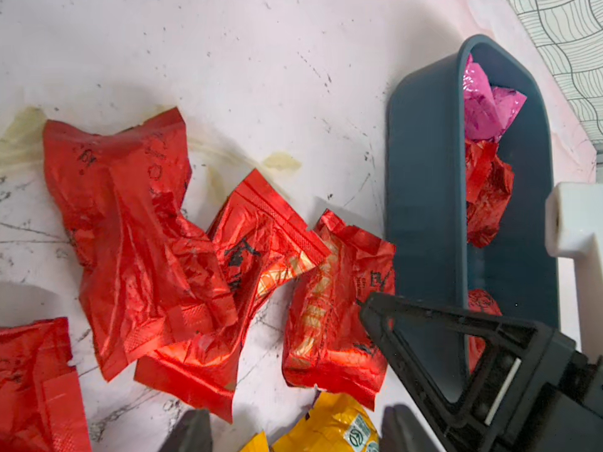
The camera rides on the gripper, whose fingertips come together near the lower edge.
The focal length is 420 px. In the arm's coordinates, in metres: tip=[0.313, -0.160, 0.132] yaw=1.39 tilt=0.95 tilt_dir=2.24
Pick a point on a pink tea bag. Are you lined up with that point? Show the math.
Pink tea bag: pixel (487, 102)
Spot straight below the gripper: (136, 370)
Offset right in the image ≈ 0.251 m
Offset up in the image ≈ 0.157 m
Image right, in the arm's axes = (cos(yaw), sin(yaw)) = (cos(1.39), sin(1.39)) = (0.180, 0.984)
Image up, in the arm's axes = (-sin(yaw), cos(yaw)) = (-0.984, 0.180)
Move = offset right × image right + offset up × image up = 0.251 × (0.180, 0.984) + 0.157 × (-0.984, 0.180) = (-0.109, 0.275) m
New position = tip + move = (0.313, -0.160) + (-0.109, 0.275) = (0.204, 0.115) m
Length of the move = √((-0.109)² + 0.275²) = 0.296 m
Lined up (within 0.02 m)? 0.296 ≥ 0.02, so no
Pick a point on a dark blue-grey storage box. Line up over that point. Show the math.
Dark blue-grey storage box: pixel (425, 216)
Spot straight below the gripper: (136, 370)
Offset right in the image ≈ 0.177 m
Offset up in the image ≈ 0.068 m
Image right, in the arm's axes = (cos(yaw), sin(yaw)) = (cos(1.39), sin(1.39)) = (0.180, 0.984)
Image up, in the arm's axes = (-sin(yaw), cos(yaw)) = (-0.984, 0.180)
Move = offset right × image right + offset up × image up = 0.177 × (0.180, 0.984) + 0.068 × (-0.984, 0.180) = (-0.035, 0.186) m
New position = tip + move = (0.313, -0.160) + (-0.035, 0.186) = (0.278, 0.026) m
Length of the move = √((-0.035)² + 0.186²) = 0.189 m
Lined up before moving (within 0.02 m)? 0.189 ≥ 0.02, so no
